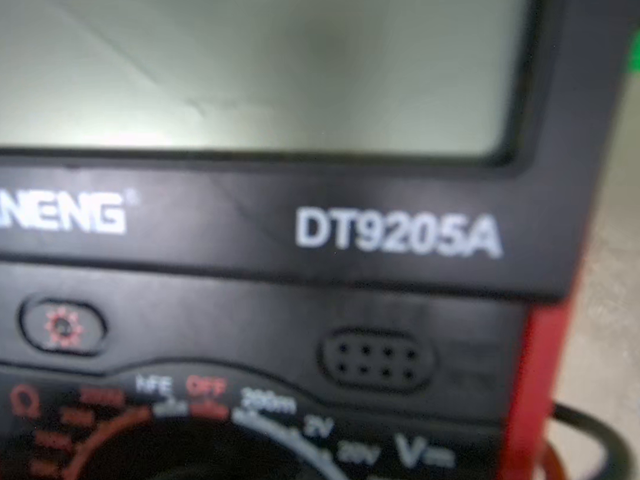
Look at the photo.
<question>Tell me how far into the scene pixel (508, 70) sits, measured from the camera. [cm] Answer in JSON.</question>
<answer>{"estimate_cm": 5.1}</answer>
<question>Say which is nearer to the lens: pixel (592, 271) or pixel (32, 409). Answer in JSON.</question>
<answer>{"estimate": "pixel (32, 409)"}</answer>
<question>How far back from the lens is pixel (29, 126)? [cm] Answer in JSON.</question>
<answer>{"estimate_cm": 4.5}</answer>
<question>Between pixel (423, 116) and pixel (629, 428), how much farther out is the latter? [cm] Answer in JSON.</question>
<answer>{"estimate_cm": 22.1}</answer>
